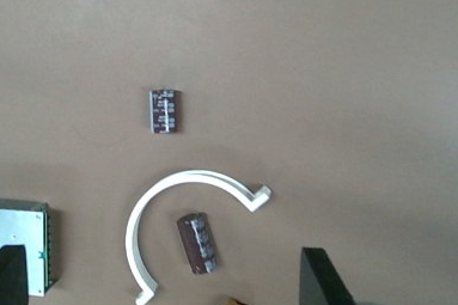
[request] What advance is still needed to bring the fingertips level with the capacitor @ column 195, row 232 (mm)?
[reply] 336 millimetres
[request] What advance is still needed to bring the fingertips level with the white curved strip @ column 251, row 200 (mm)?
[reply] 331 millimetres
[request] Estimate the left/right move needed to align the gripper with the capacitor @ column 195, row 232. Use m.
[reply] right: 0.013 metres
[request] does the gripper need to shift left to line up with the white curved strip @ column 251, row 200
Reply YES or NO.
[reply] NO
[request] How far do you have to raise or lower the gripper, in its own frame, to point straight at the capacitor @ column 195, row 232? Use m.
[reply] down: 0.116 metres
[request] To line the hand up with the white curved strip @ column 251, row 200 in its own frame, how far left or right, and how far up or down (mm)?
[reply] right: 73 millimetres; down: 78 millimetres
